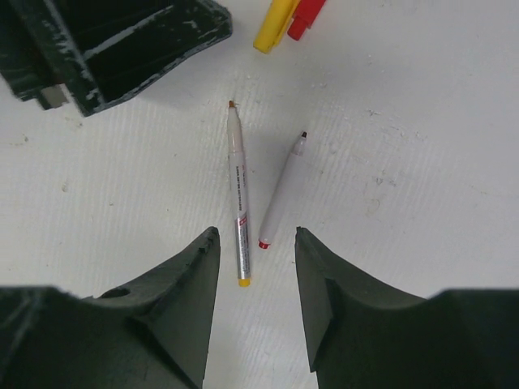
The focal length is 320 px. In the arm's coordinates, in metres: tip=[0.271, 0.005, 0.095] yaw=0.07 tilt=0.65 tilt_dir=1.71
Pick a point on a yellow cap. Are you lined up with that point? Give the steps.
Yellow cap: pixel (272, 32)
Where the gripper would land if lowered vertically: (264, 196)
Error right in the picture ≈ 0.005 m
Error up in the picture ≈ 0.105 m
Picture right, in the arm's axes = (cos(yaw), sin(yaw)) = (cos(0.07), sin(0.07)) = (0.998, 0.070)
Picture up, in the arm's axes = (-sin(yaw), cos(yaw)) = (-0.070, 0.998)
Move = error right · picture right + error up · picture up = 0.005 · (0.998, 0.070) + 0.105 · (-0.070, 0.998) = (-0.002, 0.105) m
Target = tip + move = (0.271, 0.005) + (-0.002, 0.105) = (0.269, 0.110) m
Length of the move = √((-0.002)² + 0.105²) = 0.105 m
Lined up (within 0.02 m)? 0.105 ≥ 0.02, so no
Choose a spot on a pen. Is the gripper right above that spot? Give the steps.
Pen: pixel (289, 181)
Where the gripper would land if lowered vertically: (264, 196)
Error right in the picture ≈ 0.017 m
Error up in the picture ≈ 0.012 m
Picture right, in the arm's axes = (cos(yaw), sin(yaw)) = (cos(0.07), sin(0.07)) = (0.998, 0.070)
Picture up, in the arm's axes = (-sin(yaw), cos(yaw)) = (-0.070, 0.998)
Move = error right · picture right + error up · picture up = 0.017 · (0.998, 0.070) + 0.012 · (-0.070, 0.998) = (0.016, 0.013) m
Target = tip + move = (0.271, 0.005) + (0.016, 0.013) = (0.287, 0.018) m
Length of the move = √(0.016² + 0.013²) = 0.021 m
Lined up (within 0.02 m)? 0.021 ≥ 0.02, so no
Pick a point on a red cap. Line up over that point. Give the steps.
Red cap: pixel (300, 23)
Where the gripper would land if lowered vertically: (264, 196)
Error right in the picture ≈ 0.022 m
Error up in the picture ≈ 0.110 m
Picture right, in the arm's axes = (cos(yaw), sin(yaw)) = (cos(0.07), sin(0.07)) = (0.998, 0.070)
Picture up, in the arm's axes = (-sin(yaw), cos(yaw)) = (-0.070, 0.998)
Move = error right · picture right + error up · picture up = 0.022 · (0.998, 0.070) + 0.110 · (-0.070, 0.998) = (0.014, 0.111) m
Target = tip + move = (0.271, 0.005) + (0.014, 0.111) = (0.285, 0.116) m
Length of the move = √(0.014² + 0.111²) = 0.112 m
Lined up before the move (within 0.02 m)? 0.112 ≥ 0.02, so no
